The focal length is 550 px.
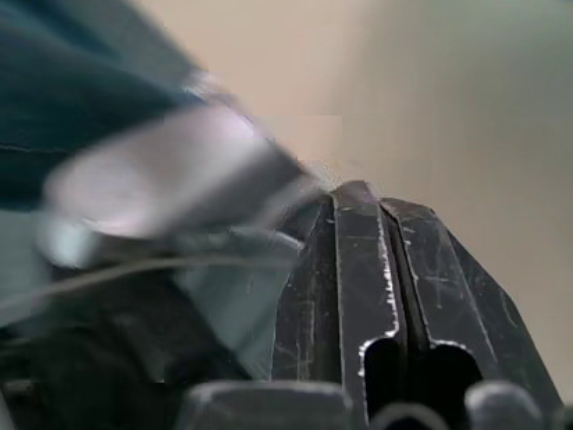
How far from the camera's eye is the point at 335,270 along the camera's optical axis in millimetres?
68

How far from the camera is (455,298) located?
0.064 meters

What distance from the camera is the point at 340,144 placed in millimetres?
203

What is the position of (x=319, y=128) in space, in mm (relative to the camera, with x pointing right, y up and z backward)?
(13, 33, -209)

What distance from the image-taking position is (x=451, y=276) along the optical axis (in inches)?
2.63

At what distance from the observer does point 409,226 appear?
0.075m

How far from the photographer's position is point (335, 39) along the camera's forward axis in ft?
0.674

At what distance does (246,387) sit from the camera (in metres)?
0.052

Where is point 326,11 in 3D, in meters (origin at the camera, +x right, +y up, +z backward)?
(0.015, 0.079, -0.208)

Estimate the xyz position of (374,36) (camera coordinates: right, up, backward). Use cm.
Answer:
(3.2, 6.5, -19.6)

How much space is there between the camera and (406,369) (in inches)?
2.42

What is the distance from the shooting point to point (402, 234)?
0.073 meters

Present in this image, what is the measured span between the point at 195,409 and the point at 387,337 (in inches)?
0.83
